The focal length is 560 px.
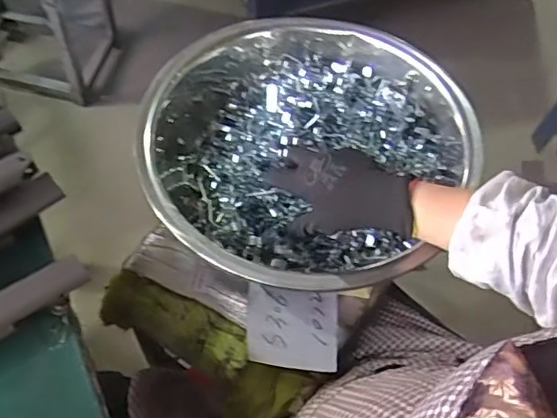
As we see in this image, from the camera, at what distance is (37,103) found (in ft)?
4.978

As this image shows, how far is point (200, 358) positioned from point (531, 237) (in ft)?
1.176

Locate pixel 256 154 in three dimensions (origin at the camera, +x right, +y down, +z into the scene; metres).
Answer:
(-0.027, -0.066, 0.673)

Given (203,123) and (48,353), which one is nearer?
(48,353)

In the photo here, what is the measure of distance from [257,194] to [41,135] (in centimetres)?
112.4

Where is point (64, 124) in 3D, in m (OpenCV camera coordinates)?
(-0.595, -0.235, 1.555)

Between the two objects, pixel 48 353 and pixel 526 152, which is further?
pixel 526 152

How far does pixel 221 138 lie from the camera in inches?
28.40

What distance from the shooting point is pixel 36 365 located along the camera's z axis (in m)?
0.450

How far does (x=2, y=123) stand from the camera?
0.546m

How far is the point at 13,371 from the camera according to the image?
0.444m

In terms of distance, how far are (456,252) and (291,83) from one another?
0.319 m

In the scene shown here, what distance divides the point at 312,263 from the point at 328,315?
0.239ft

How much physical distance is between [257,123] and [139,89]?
1.225m

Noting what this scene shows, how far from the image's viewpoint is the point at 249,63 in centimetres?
80.4

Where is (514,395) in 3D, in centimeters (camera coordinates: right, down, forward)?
(10.1, 8.0, 24.1)

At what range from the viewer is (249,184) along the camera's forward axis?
63.5 centimetres

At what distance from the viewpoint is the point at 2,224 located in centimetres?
48.5

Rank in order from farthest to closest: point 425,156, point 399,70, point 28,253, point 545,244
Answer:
point 399,70 → point 425,156 → point 28,253 → point 545,244

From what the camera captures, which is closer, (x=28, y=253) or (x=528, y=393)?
(x=528, y=393)

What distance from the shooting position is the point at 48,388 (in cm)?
44.4

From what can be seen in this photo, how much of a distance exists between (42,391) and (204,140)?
1.276ft

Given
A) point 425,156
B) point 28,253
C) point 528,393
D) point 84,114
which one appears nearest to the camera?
point 528,393
